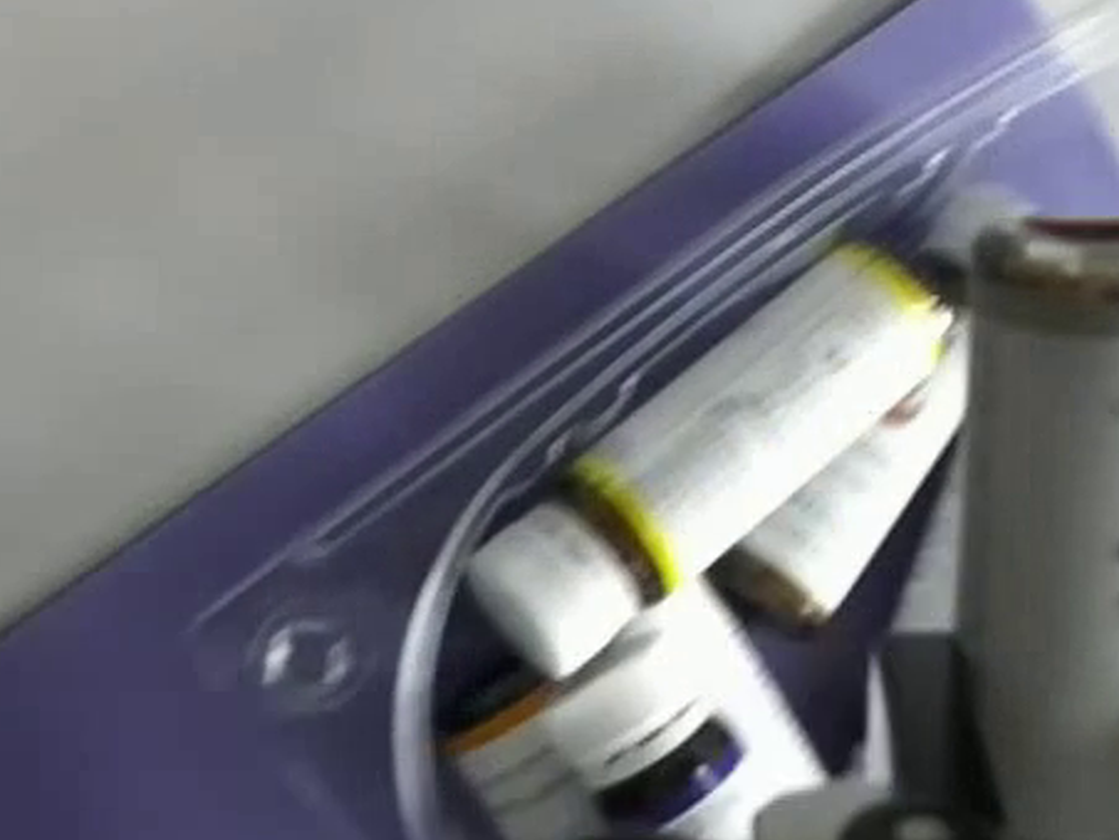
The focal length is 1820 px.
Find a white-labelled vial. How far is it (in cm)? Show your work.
Location: (823, 358)
Edges: (502, 630), (916, 280)
Apparent size = √((916 - 502)² + (630 - 280)²) = 542 px
Physical size ≈ 7.9 cm
Distance from the camera = focal length · physical size / apparent size = 1820 · 7.9 / 542 = 26.5 cm
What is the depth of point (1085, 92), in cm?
32.4
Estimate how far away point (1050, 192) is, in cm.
32.1
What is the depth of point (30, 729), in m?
0.269
